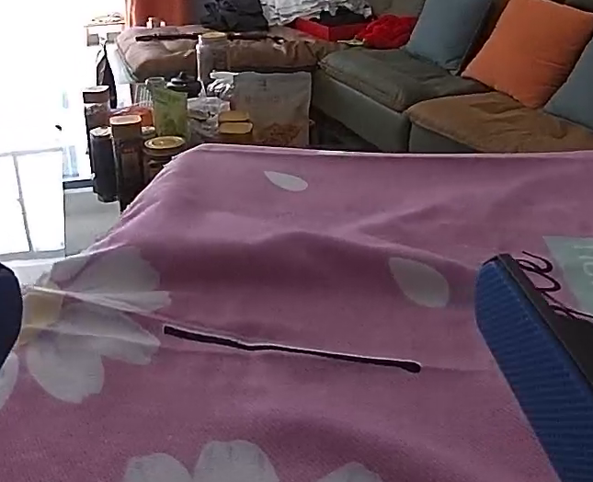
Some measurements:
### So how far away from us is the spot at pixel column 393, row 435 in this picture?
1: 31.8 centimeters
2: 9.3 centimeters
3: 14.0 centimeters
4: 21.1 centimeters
4

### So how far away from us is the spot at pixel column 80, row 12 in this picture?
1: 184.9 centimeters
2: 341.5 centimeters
2

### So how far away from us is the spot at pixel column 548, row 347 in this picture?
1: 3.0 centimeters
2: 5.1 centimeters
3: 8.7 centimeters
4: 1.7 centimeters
3

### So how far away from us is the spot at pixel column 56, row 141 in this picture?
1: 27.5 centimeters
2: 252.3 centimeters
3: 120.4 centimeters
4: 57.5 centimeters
2

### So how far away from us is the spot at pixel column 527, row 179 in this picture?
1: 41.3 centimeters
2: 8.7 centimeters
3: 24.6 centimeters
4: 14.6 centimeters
1

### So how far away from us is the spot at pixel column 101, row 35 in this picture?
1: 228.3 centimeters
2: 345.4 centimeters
2

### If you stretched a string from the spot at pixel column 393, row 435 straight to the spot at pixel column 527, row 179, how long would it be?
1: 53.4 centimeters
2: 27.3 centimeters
2

